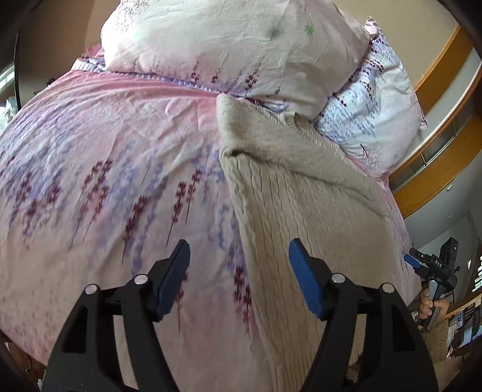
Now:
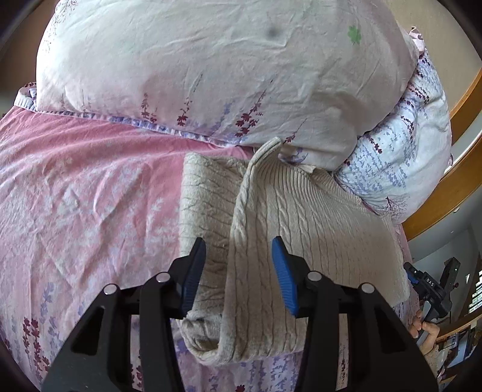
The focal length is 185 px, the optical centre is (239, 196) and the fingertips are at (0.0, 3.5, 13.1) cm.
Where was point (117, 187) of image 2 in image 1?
[179, 106]
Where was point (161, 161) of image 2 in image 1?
[202, 99]
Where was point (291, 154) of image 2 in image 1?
[279, 103]
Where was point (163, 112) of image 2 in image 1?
[204, 73]
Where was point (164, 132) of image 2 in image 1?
[200, 88]
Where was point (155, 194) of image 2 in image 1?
[201, 112]
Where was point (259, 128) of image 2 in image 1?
[258, 85]
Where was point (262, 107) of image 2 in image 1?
[259, 71]
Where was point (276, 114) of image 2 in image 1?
[267, 76]
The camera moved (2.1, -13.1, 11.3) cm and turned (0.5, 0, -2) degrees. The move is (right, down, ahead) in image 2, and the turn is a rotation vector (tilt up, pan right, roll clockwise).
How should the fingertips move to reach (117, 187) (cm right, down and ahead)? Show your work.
Same point in image 1: (179, 106)
Lens distortion: too large to triangulate
Depth ≈ 13.8 cm
Right of the camera ≈ -10.8 cm
Down from the camera ≈ -0.8 cm
From the fingertips = (right, down, depth) - fingertips = (-10.8, -0.8, 13.8) - (0.0, 3.5, 13.1) = (-10.8, -4.3, 0.7) cm
Would closing now pinch that exact spot? no
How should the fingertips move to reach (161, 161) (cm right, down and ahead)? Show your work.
Same point in image 1: (202, 99)
Lens distortion: too large to triangulate
Depth ≈ 17.2 cm
Right of the camera ≈ -7.9 cm
Down from the camera ≈ -3.6 cm
From the fingertips = (right, down, depth) - fingertips = (-7.9, -3.6, 17.2) - (0.0, 3.5, 13.1) = (-7.9, -7.1, 4.1) cm
Would closing now pinch that exact spot? no
